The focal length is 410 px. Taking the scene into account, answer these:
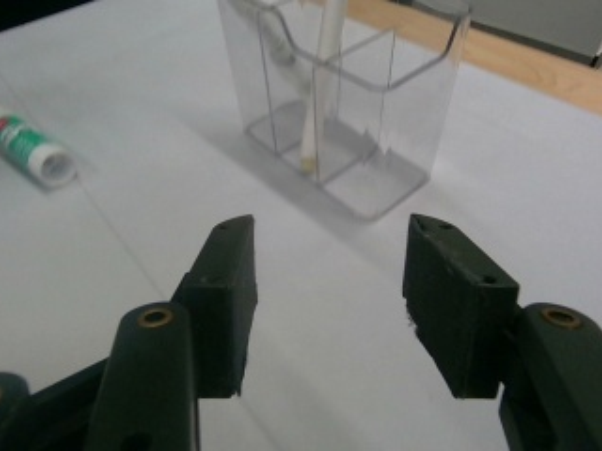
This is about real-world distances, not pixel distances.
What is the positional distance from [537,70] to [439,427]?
334 millimetres

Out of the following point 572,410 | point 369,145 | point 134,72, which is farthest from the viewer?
point 134,72

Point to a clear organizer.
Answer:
(424,96)

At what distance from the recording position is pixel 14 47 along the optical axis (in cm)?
41.2

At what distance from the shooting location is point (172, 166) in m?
0.277

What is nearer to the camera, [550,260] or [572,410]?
[572,410]

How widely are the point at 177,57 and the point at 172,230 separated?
215mm

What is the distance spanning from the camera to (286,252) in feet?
0.736

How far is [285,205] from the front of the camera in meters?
0.248

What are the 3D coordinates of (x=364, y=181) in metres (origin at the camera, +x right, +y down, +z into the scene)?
(0.033, -0.023, 0.215)

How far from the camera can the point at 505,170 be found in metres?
0.257

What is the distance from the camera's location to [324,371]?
0.594 feet

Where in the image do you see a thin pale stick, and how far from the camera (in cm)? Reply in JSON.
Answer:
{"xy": [324, 85], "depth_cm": 19.3}

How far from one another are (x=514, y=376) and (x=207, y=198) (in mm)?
212

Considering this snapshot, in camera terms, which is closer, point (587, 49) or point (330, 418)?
point (330, 418)

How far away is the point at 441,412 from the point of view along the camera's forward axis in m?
0.167

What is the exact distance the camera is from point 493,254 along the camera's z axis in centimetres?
21.6

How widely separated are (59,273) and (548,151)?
306mm

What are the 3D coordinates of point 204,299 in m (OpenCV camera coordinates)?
(-0.017, 0.013, 0.073)
